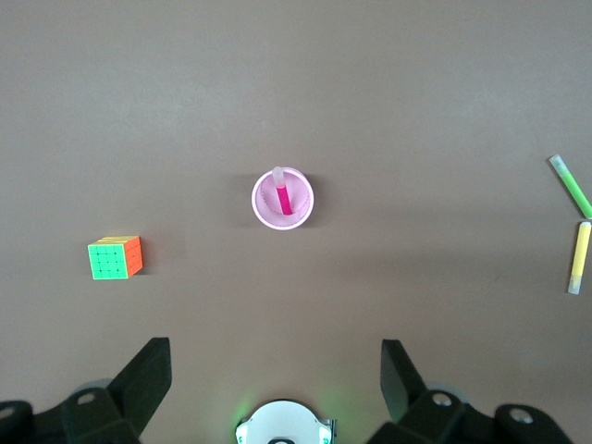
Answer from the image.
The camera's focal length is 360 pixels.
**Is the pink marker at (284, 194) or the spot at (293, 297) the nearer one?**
the pink marker at (284, 194)

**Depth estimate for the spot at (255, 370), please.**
69.0 centimetres

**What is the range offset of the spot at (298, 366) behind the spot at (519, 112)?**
10.0 centimetres

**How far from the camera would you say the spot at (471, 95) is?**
58.2 centimetres

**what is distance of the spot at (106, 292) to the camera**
65.9 centimetres

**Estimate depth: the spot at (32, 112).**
59.3 centimetres

